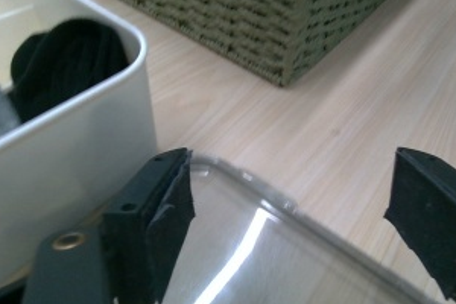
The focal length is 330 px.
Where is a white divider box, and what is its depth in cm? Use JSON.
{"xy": [23, 187], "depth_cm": 12.7}
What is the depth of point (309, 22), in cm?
22.6
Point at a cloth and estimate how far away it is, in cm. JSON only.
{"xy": [66, 58], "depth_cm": 15.3}
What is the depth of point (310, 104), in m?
0.246
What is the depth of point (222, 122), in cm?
22.8
